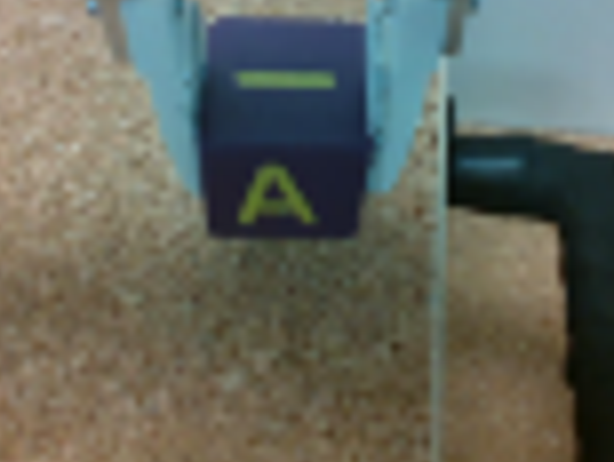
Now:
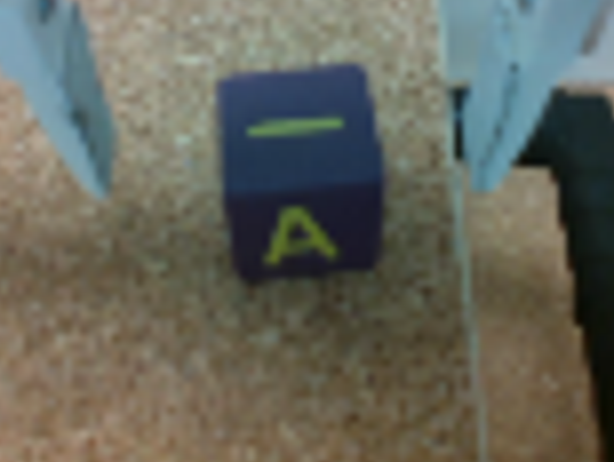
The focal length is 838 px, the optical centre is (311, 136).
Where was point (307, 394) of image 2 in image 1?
[263, 440]
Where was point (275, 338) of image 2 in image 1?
[239, 379]
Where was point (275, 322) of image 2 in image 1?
[241, 363]
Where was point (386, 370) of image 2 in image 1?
[346, 421]
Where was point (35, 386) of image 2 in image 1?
[1, 410]
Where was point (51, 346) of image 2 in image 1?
[20, 374]
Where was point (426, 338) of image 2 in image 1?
[390, 392]
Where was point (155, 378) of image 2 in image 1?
[117, 411]
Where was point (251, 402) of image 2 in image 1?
[208, 443]
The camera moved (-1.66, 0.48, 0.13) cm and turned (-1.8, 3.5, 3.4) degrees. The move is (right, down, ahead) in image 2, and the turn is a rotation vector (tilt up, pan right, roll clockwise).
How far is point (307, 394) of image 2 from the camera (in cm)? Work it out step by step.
Match in image 1: (263, 440)
Lens distortion: small
Without the rotation = (263, 440) rotated by (1.8, -3.5, -3.4) degrees = (230, 416)
Disparity in x = 230 − 307 = -77 px
Pixels from centre = 230 − 311 = -81 px
Depth = (focal length × move right − pixels from centre × move ahead) / disparity = (838 × (-1.66) − (-81) × 0.13) / (-77) = (-1391.08 − (-10.53)) / (-77) = -1380.55 / (-77) = 17.9 cm
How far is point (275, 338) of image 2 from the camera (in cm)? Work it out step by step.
Match in image 1: (239, 379)
Lens distortion: small
Without the rotation = (239, 379) rotated by (1.8, -3.5, -3.4) degrees = (202, 358)
Disparity in x = 202 − 275 = -73 px
Pixels from centre = 202 − 311 = -109 px
Depth = (focal length × move right − pixels from centre × move ahead) / disparity = (838 × (-1.66) − (-109) × 0.13) / (-73) = (-1391.08 − (-14.17)) / (-73) = -1376.91 / (-73) = 18.9 cm
